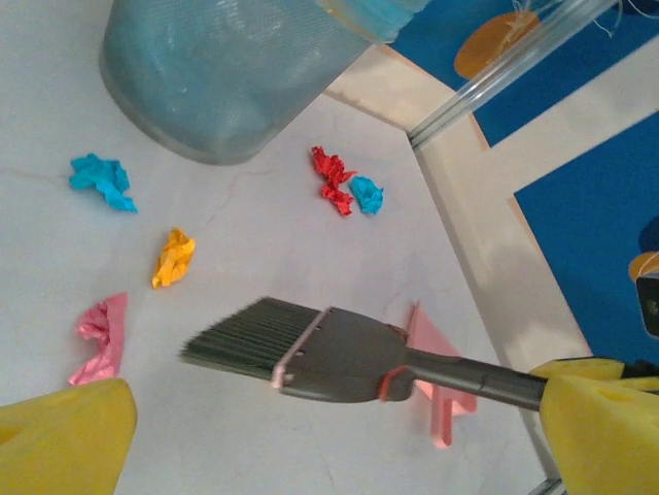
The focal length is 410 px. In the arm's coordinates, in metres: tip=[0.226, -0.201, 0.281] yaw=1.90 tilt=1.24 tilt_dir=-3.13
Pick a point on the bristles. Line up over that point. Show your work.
Bristles: pixel (247, 335)
Where the gripper would land: below the image
Gap right in the image: about 0.042 m
Gap up in the image: about 0.074 m
Image right, in the arm's axes = (cos(yaw), sin(yaw)) = (cos(1.90), sin(1.90)) = (-0.323, 0.946)
Image up, in the arm's axes = (-sin(yaw), cos(yaw)) = (-0.946, -0.323)
Move = gap right * image right + gap up * image up = 0.042 * (-0.323, 0.946) + 0.074 * (-0.946, -0.323) = (-0.084, 0.016) m
New position = tip + move = (0.226, -0.201) + (-0.084, 0.016) = (0.142, -0.185) m
Length of the move = sqrt((-0.084)^2 + 0.016^2) = 0.086 m
Lined up before moving (within 0.02 m)? 0.086 >= 0.02, so no
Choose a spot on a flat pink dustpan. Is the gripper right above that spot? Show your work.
Flat pink dustpan: pixel (442, 415)
Where the gripper would land: below the image
Gap right in the image: about 0.369 m
Gap up in the image: about 0.111 m
Image right, in the arm's axes = (cos(yaw), sin(yaw)) = (cos(1.90), sin(1.90)) = (-0.323, 0.946)
Image up, in the arm's axes = (-sin(yaw), cos(yaw)) = (-0.946, -0.323)
Move = gap right * image right + gap up * image up = 0.369 * (-0.323, 0.946) + 0.111 * (-0.946, -0.323) = (-0.224, 0.313) m
New position = tip + move = (0.226, -0.201) + (-0.224, 0.313) = (0.002, 0.112) m
Length of the move = sqrt((-0.224)^2 + 0.313^2) = 0.385 m
Lined up (within 0.02 m)? 0.385 >= 0.02, so no
